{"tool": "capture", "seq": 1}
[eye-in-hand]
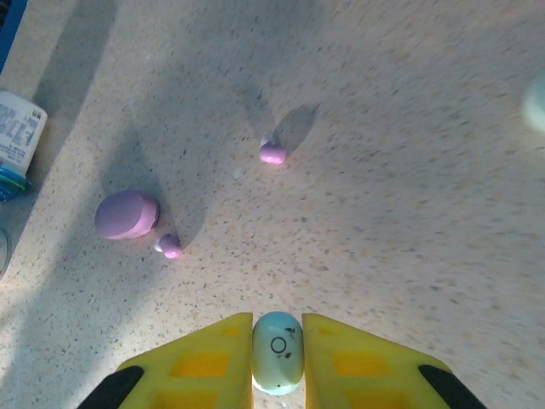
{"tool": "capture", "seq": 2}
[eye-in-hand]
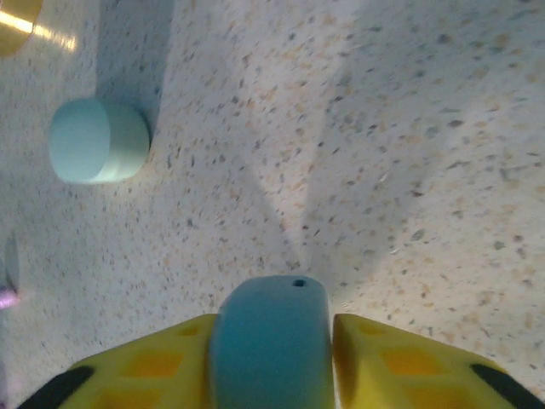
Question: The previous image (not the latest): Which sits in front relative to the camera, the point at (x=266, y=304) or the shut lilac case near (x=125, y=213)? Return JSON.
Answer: {"answer": "point at (x=266, y=304)"}

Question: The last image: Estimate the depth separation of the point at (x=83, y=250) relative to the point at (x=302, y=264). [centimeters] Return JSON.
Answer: {"answer_cm": 8.5}

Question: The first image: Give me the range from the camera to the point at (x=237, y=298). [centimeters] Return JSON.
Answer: {"answer_cm": 25.5}

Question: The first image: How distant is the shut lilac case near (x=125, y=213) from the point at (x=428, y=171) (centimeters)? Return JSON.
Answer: {"answer_cm": 24.2}

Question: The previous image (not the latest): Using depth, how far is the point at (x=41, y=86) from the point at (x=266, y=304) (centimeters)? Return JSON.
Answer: {"answer_cm": 43.2}

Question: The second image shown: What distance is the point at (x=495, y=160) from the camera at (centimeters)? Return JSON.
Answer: {"answer_cm": 9.0}

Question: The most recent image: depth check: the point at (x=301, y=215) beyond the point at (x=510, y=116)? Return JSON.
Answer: {"answer": true}

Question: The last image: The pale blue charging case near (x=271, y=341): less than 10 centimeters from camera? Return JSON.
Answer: {"answer": true}

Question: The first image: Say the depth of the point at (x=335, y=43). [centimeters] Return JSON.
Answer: {"answer_cm": 27.0}

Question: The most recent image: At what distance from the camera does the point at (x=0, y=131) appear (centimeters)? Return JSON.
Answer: {"answer_cm": 27.0}

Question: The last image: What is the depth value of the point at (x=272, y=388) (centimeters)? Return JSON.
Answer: {"answer_cm": 6.5}

